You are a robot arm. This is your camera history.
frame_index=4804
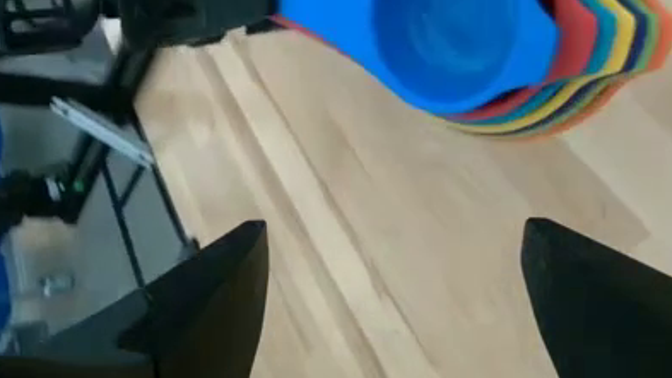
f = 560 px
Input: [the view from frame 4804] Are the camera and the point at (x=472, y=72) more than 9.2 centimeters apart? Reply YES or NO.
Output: YES
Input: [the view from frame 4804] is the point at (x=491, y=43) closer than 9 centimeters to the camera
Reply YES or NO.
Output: NO
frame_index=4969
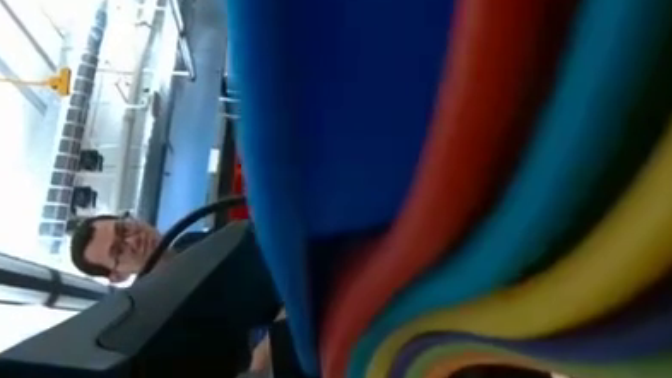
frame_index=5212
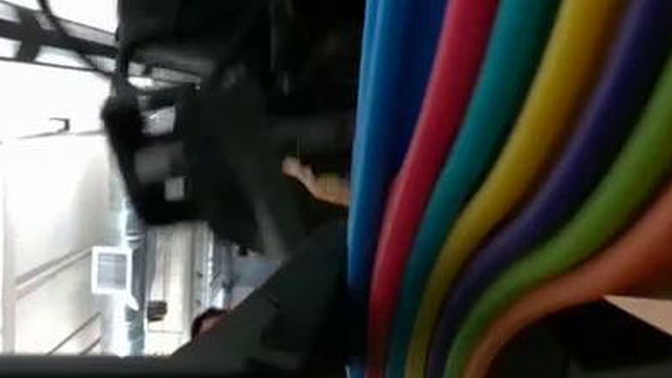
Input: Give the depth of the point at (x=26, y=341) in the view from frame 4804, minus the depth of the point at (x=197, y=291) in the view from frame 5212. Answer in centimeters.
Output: -181.0
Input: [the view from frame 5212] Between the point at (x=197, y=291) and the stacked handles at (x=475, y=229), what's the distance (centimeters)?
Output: 531.9
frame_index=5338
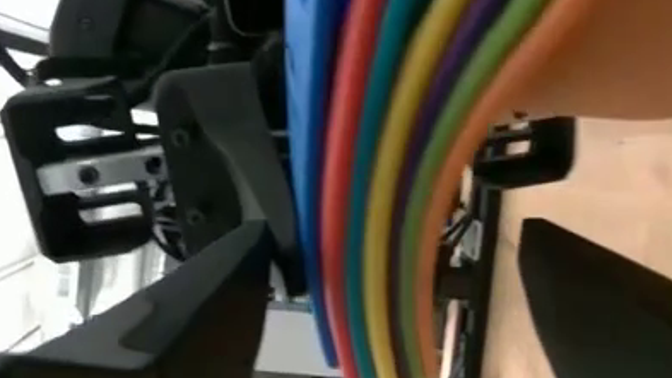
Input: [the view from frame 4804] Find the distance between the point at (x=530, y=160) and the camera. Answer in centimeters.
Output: 37.5
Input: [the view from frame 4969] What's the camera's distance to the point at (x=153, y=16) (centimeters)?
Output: 484.9
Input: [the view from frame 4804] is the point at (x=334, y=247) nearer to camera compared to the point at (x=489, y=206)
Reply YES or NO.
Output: NO
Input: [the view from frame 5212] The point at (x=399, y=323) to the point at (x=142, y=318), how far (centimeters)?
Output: 509.8
